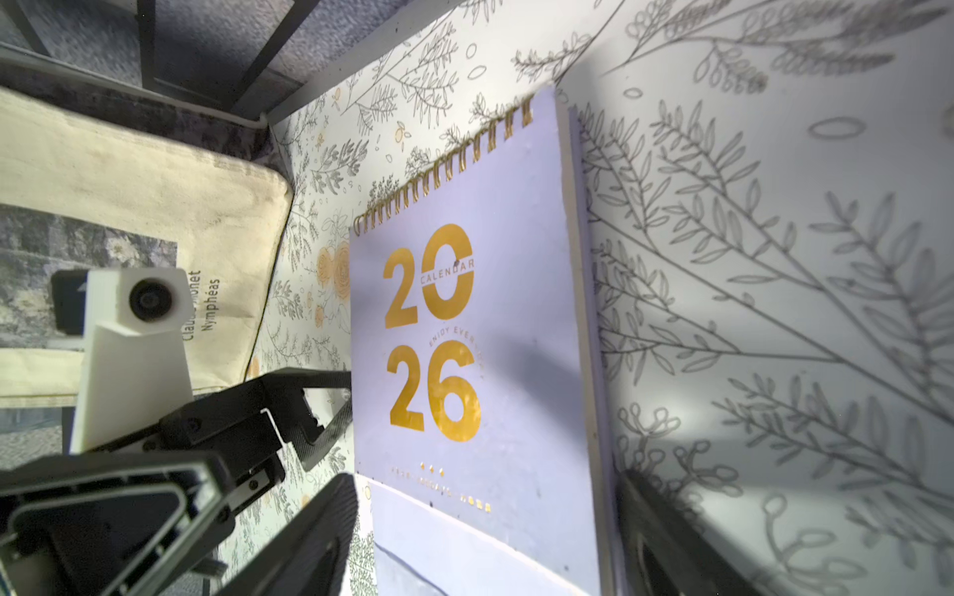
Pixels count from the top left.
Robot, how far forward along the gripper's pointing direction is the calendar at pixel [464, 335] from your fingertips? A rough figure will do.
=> 5 cm.
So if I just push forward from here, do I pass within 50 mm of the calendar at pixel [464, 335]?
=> Yes.
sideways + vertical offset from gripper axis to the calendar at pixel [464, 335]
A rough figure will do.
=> Left: 1 cm, up: 2 cm.
